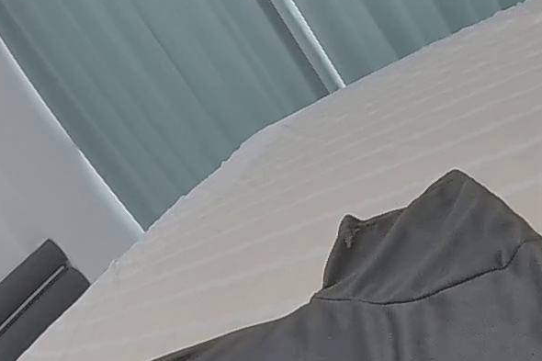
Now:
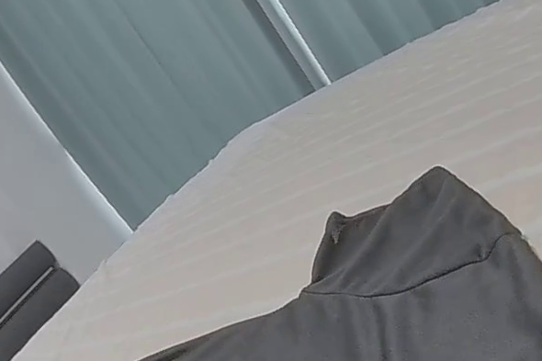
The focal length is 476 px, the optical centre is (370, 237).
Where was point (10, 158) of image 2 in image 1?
[24, 156]
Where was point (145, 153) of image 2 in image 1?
[157, 154]
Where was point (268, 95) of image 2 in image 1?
[283, 97]
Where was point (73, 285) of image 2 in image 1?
[83, 284]
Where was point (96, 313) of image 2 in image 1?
[104, 314]
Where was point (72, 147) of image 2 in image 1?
[86, 147]
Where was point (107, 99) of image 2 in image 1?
[121, 99]
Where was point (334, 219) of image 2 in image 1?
[348, 222]
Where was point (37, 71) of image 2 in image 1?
[52, 70]
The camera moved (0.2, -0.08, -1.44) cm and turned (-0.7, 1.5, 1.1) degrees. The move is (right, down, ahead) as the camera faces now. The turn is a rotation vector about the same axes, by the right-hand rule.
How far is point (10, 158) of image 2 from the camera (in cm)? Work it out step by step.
Match in image 1: (24, 156)
Lens distortion: too large to triangulate
Estimated depth ≈ 208.7 cm
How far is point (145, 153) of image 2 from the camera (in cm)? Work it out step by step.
Match in image 1: (157, 154)
Lens distortion: too large to triangulate
Estimated depth ≈ 222.1 cm
